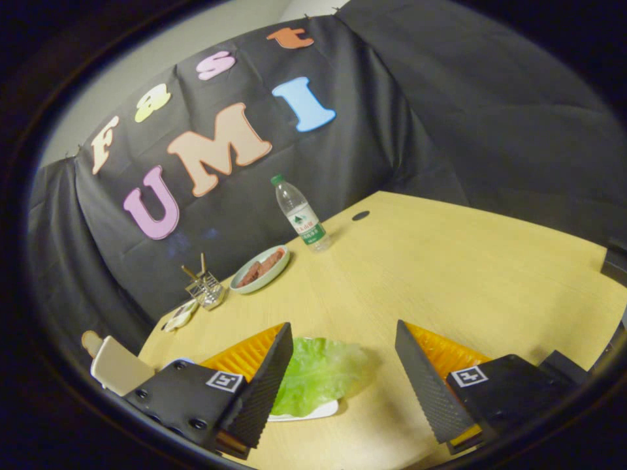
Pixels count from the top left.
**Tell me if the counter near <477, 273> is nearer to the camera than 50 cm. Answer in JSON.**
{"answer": true}

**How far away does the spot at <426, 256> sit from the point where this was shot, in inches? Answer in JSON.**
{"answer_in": 12.2}

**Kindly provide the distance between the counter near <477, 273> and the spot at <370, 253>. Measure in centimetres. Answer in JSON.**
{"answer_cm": 22.9}

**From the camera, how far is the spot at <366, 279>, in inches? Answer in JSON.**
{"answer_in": 13.6}

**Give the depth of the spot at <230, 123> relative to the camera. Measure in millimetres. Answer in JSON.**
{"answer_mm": 753}

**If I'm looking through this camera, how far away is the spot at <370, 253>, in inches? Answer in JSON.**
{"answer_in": 16.5}

